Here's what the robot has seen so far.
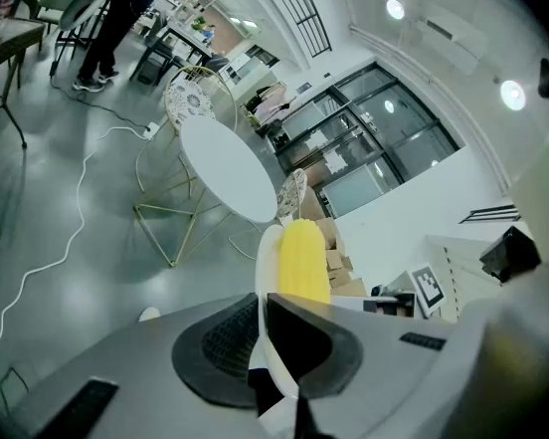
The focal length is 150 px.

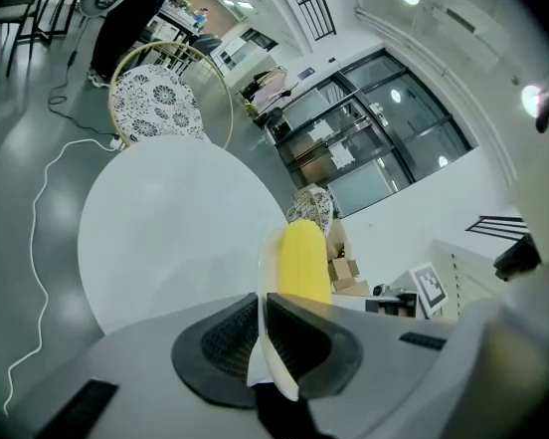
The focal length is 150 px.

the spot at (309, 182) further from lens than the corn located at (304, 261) Yes
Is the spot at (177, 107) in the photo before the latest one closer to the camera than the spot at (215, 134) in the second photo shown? Yes
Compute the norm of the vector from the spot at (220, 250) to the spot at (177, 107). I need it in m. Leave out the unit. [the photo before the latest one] 0.99
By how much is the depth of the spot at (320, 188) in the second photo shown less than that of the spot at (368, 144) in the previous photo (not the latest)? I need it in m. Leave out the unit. 2.57
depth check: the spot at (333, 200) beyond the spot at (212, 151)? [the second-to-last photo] Yes
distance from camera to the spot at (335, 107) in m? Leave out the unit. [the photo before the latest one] 3.74
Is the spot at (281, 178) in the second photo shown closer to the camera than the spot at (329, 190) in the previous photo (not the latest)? Yes
